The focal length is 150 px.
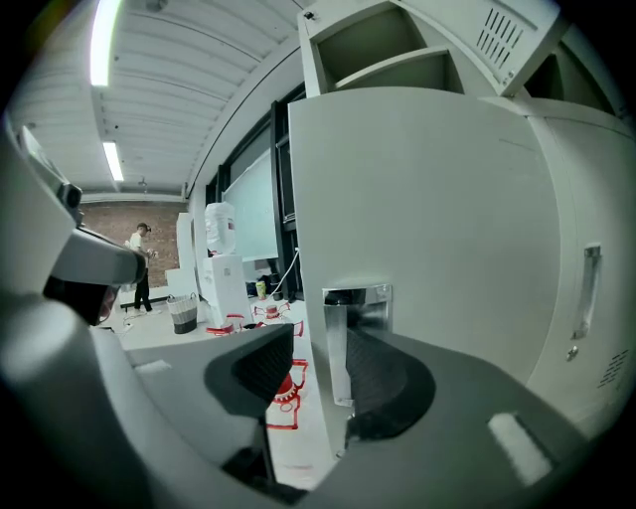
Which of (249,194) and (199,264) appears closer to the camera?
(249,194)

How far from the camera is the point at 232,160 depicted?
2147mm

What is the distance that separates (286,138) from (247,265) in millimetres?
1606

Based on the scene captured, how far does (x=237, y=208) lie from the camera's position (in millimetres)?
2028

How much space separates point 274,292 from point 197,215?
2.90 metres

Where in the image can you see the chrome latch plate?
(355, 296)

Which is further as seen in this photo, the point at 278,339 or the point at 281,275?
the point at 281,275

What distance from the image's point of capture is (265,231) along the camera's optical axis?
159.2 centimetres

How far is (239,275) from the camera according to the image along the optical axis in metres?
1.20

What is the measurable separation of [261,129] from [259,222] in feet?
4.30

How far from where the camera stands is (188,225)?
2634 millimetres

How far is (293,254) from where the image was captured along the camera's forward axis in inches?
53.39

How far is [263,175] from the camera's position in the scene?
155.8 cm

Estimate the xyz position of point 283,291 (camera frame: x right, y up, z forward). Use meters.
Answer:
(-0.333, -0.345, 1.312)

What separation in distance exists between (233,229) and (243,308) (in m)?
0.71

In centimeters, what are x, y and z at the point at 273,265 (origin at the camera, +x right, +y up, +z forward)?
(-50.5, -13.4, 157.7)

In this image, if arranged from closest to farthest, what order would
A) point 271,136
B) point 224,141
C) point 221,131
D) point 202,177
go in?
1. point 271,136
2. point 221,131
3. point 224,141
4. point 202,177

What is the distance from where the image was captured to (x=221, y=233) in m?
1.13
